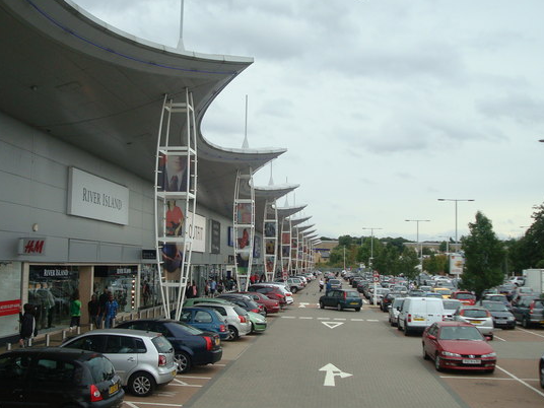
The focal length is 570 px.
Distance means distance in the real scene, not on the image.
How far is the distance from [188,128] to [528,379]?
1505cm

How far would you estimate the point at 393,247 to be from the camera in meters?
78.9

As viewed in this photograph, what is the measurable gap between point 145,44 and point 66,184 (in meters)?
8.71

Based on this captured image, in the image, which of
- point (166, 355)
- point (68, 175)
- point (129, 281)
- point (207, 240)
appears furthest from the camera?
point (207, 240)

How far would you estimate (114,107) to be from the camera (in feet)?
69.1

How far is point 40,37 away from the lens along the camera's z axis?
48.1 ft

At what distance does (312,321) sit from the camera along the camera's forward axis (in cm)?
3161

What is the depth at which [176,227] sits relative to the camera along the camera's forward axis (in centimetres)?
2423

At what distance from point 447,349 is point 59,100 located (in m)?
14.4

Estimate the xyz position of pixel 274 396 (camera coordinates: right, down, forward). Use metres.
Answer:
(0.06, 4.30, 12.65)

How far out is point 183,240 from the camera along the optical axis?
2407 centimetres

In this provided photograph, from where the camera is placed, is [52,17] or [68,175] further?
[68,175]

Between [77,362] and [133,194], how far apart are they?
23.6 meters

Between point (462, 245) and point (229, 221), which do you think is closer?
point (462, 245)

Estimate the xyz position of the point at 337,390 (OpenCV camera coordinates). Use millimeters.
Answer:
(1553, 4425, 13501)

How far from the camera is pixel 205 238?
52.0 metres

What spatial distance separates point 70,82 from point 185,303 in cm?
1185

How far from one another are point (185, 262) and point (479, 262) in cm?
2275

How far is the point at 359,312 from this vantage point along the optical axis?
4013 centimetres

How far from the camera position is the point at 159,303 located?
38.4 m

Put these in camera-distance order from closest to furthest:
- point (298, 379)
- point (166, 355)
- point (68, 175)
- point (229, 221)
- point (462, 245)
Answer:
point (166, 355), point (298, 379), point (68, 175), point (462, 245), point (229, 221)

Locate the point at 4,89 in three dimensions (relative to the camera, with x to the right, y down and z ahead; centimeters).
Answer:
(-803, -343, 1697)

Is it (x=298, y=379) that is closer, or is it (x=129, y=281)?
(x=298, y=379)
